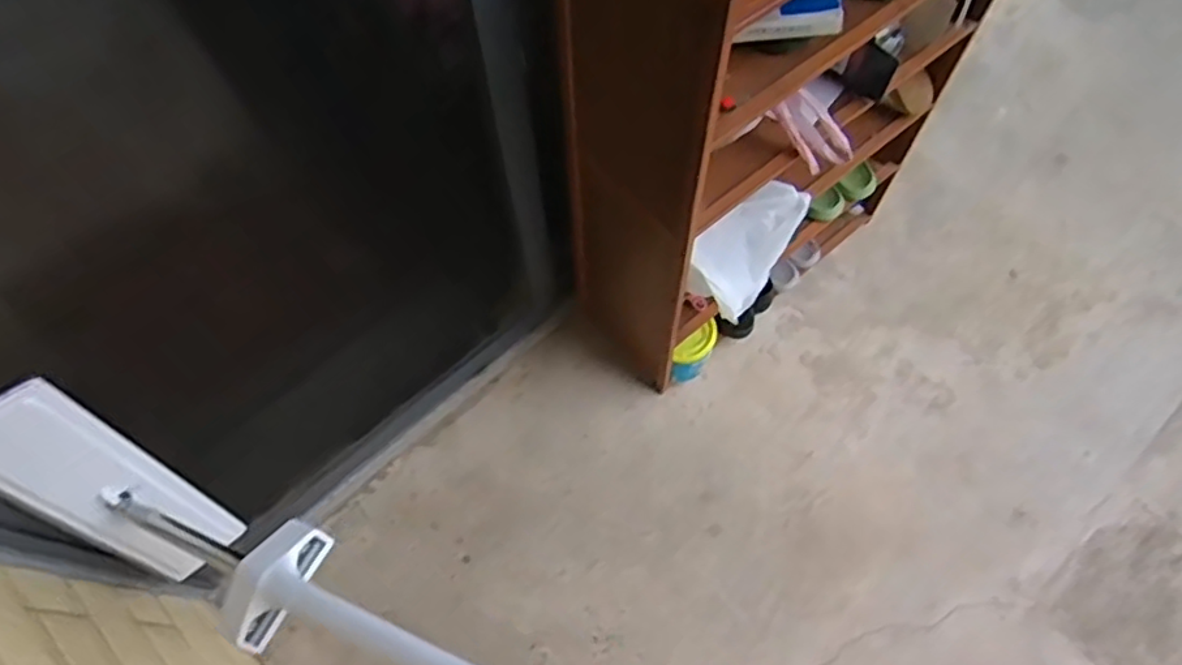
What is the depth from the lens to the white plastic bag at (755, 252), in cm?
121.2
